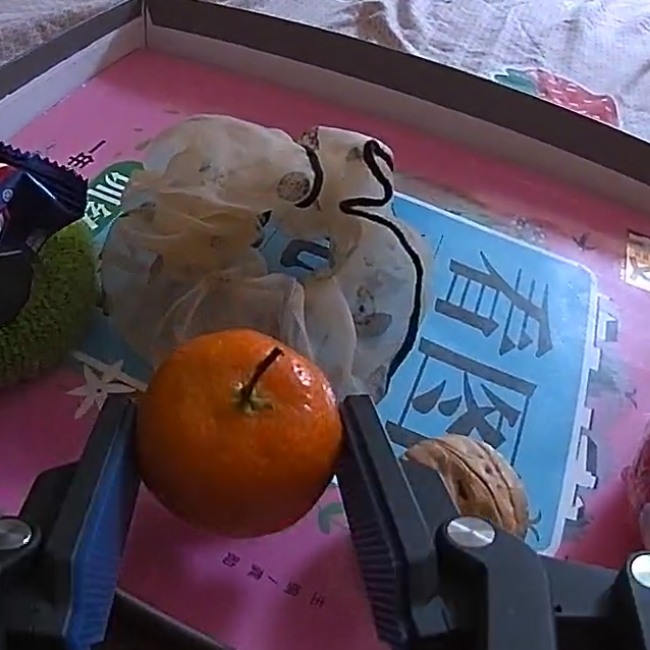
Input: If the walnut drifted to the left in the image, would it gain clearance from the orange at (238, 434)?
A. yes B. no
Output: B
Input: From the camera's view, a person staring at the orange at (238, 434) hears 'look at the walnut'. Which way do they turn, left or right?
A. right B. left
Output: A
